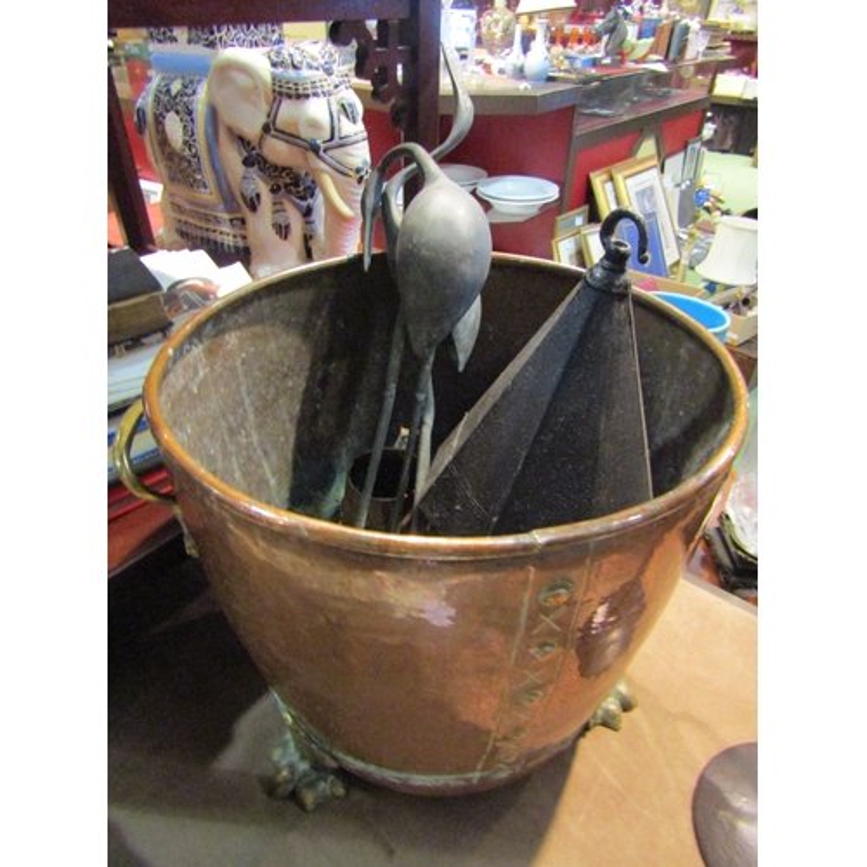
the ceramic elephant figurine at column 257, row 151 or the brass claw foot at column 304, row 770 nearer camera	brass claw foot
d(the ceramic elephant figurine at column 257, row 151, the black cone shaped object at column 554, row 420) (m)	0.538
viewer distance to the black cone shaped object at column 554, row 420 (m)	0.694
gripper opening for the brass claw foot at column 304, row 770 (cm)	5.7
